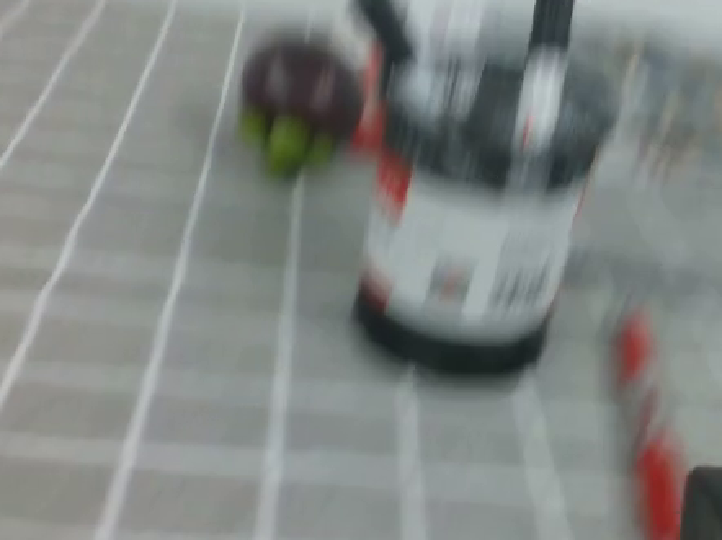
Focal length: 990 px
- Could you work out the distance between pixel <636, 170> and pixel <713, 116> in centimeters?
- 6.8 cm
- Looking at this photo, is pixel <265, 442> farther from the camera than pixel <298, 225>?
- no
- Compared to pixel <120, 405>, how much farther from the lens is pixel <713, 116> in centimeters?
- 24.5 cm
